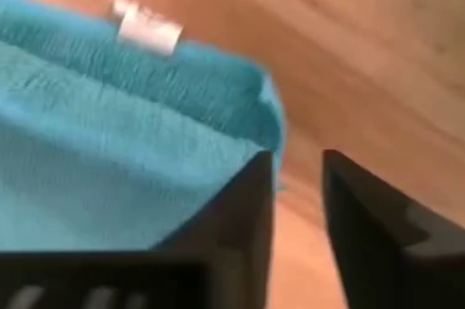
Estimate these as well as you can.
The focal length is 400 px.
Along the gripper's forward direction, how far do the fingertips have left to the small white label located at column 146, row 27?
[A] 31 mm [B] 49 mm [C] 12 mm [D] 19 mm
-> B
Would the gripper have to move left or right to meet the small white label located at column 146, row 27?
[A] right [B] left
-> B
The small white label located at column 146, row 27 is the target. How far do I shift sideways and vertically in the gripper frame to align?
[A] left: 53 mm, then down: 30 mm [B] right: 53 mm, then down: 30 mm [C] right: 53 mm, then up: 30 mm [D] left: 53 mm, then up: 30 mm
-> D
